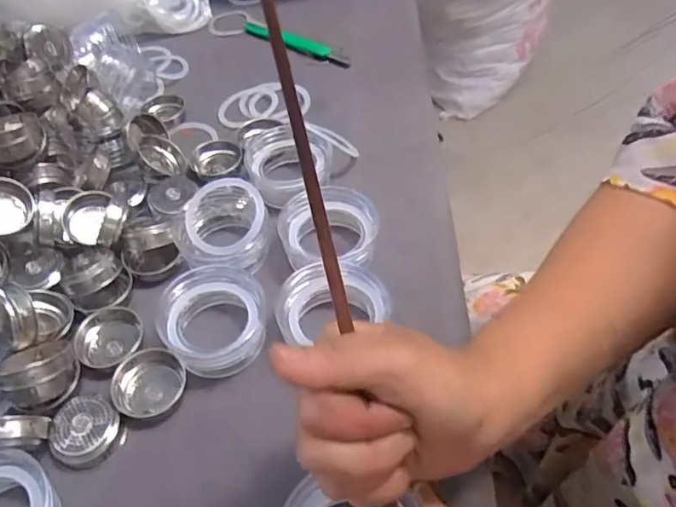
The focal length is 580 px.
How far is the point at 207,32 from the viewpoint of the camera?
652 mm

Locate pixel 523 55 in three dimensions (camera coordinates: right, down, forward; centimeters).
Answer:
(49.0, -53.4, 159.7)

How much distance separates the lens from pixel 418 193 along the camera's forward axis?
1.555 ft

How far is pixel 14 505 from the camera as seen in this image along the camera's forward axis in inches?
12.54

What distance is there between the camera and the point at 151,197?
44.4cm

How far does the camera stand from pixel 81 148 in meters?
0.468

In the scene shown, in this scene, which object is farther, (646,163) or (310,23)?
(310,23)

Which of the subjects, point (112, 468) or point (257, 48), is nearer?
point (112, 468)

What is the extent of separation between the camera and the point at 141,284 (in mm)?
409

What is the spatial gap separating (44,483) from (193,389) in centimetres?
9.5

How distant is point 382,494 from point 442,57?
1.431m

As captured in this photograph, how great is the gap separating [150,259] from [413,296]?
0.196m

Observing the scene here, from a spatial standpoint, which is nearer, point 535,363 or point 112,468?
point 535,363

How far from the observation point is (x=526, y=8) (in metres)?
1.510

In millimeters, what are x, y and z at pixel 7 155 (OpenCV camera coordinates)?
(-246, -73, 401)

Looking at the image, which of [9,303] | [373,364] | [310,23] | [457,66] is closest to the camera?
[373,364]

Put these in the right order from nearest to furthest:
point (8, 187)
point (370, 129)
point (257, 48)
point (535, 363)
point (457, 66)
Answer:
point (535, 363) < point (8, 187) < point (370, 129) < point (257, 48) < point (457, 66)

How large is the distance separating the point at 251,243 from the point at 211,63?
301 millimetres

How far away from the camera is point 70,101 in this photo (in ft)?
1.618

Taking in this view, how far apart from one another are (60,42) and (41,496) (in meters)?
0.387

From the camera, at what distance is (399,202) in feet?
1.532

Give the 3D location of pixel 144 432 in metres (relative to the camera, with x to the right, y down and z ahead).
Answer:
(-0.116, 0.106, 0.341)

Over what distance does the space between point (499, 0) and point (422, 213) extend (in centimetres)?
121.7
